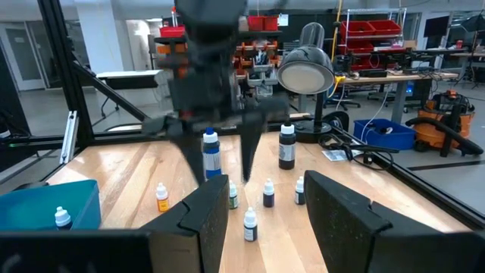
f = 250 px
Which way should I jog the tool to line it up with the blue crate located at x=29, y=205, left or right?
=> left
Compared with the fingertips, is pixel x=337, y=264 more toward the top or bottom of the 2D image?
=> bottom
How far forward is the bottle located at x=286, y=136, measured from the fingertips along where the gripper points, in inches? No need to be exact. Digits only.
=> 15
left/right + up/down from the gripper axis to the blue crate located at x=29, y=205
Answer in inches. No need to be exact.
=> 13 to the left, 6 down
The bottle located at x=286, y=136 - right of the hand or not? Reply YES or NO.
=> YES
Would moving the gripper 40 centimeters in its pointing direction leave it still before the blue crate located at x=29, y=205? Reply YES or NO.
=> NO
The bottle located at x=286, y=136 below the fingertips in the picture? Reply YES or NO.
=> NO
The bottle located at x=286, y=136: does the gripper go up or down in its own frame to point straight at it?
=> down
